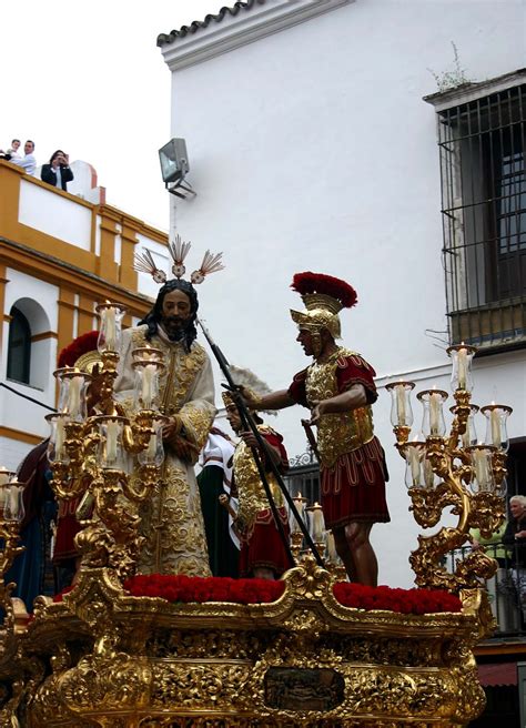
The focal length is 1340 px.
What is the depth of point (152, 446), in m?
6.25
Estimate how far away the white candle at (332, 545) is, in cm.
803.1
